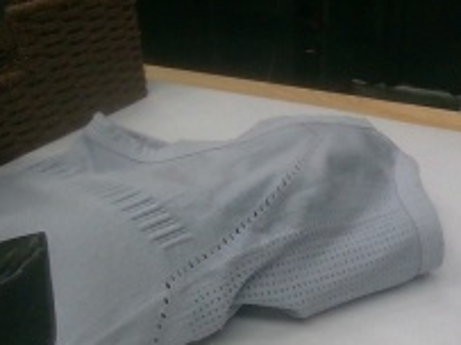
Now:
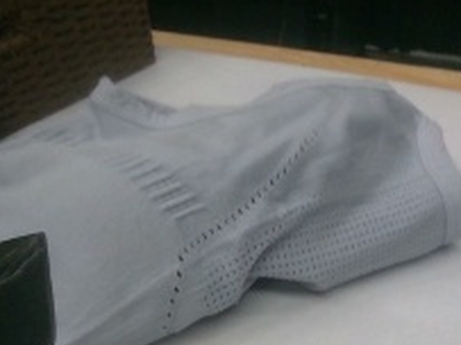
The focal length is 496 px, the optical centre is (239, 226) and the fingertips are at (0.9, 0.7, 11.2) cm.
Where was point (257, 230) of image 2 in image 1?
[241, 259]
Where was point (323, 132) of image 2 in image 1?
[305, 167]
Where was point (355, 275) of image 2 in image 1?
[335, 303]
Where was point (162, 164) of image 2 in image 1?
[151, 196]
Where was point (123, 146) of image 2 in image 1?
[115, 178]
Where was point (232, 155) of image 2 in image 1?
[218, 188]
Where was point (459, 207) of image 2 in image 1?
[434, 239]
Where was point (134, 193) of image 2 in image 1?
[124, 223]
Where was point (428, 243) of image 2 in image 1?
[404, 273]
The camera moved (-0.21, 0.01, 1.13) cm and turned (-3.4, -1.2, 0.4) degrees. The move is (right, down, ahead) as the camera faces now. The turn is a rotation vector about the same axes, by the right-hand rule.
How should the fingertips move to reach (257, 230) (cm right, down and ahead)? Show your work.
In image 1: (241, 259)
Lens distortion: small
With the camera's turn undone = (241, 259) rotated by (3.4, 1.2, -0.4) degrees = (252, 229)
Disparity in x = 252 - 257 = -5 px, too small to triangulate
Depth by eye ~ 21.2 cm
Right of the camera = (x - centre x) * depth / focal length = (257 - 239) * 21.2 / 496 = 0.8 cm
Down from the camera = (y - centre y) * depth / focal length = (230 - 226) * 21.2 / 496 = 0.2 cm
From the fingertips = (right, down, depth) - fingertips = (0.8, 0.2, 21.2) - (0.9, 0.7, 11.2) = (-0.1, -0.5, 10.0) cm
Would the fingertips close on that exact spot? no
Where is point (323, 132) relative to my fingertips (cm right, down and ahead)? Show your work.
In image 1: (305, 167)
Lens distortion: small
With the camera's turn undone = (305, 167) rotated by (3.4, 1.2, -0.4) degrees = (316, 136)
Disparity in x = 316 - 323 = -7 px, too small to triangulate
Depth by eye ~ 23.3 cm
Right of the camera = (x - centre x) * depth / focal length = (323 - 239) * 23.3 / 496 = 3.9 cm
Down from the camera = (y - centre y) * depth / focal length = (132 - 226) * 23.3 / 496 = -4.4 cm
From the fingertips = (right, down, depth) - fingertips = (3.9, -4.4, 23.3) - (0.9, 0.7, 11.2) = (3.0, -5.1, 12.1) cm
Would the fingertips close on that exact spot? no
